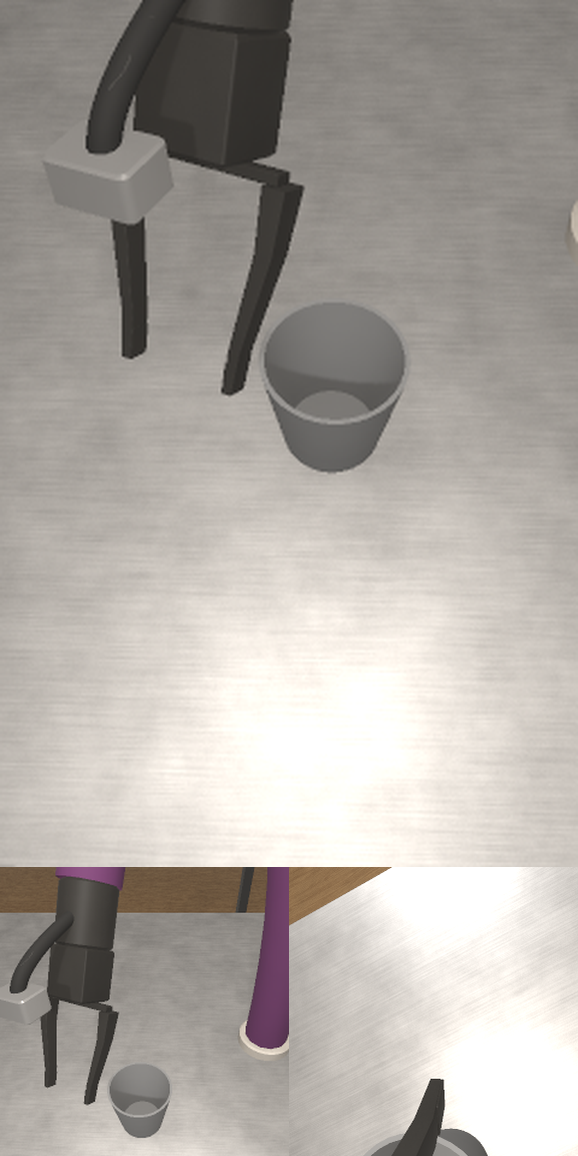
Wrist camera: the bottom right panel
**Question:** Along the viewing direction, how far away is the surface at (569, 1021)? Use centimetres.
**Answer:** 23.8 centimetres.

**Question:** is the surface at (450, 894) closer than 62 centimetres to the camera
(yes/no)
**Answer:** Yes.

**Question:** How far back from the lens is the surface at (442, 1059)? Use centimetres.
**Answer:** 26.5 centimetres.

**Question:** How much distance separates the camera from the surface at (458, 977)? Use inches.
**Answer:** 10.7 inches.

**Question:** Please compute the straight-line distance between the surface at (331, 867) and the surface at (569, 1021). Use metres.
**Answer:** 1.237 metres.

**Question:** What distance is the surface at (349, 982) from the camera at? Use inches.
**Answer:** 12.0 inches.

